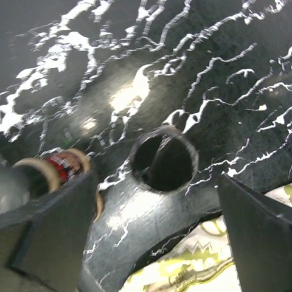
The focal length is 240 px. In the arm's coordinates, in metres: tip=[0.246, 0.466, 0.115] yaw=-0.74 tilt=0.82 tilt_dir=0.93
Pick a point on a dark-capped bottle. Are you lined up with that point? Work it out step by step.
Dark-capped bottle: at (163, 159)
Going straight down, the gripper lands at: (155, 179)
Offset right in the picture: about 0.006 m
Offset up in the picture: about 0.012 m
Picture right, in the arm's axes = (cos(yaw), sin(yaw)) = (cos(-0.74), sin(-0.74)) = (0.738, -0.674)
Picture up, in the arm's axes = (-sin(yaw), cos(yaw)) = (0.674, 0.738)
Move = offset right * picture right + offset up * picture up = 0.006 * (0.738, -0.674) + 0.012 * (0.674, 0.738) = (0.013, 0.005) m
New position = tip + move = (0.246, 0.466) + (0.013, 0.005) = (0.259, 0.471) m
Length of the move = sqrt(0.013^2 + 0.005^2) = 0.014 m
Lined up (within 0.02 m)? 0.014 < 0.02, so yes
